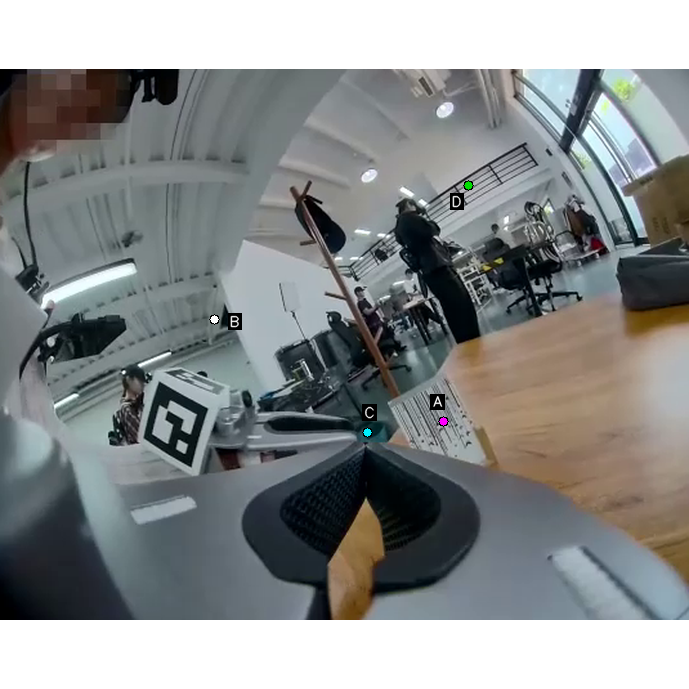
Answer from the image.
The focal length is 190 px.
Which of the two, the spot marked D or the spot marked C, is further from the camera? the spot marked D
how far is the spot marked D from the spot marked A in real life 6.92 m
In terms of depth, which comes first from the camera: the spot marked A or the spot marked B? the spot marked A
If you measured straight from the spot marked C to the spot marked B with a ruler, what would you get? 3.95 m
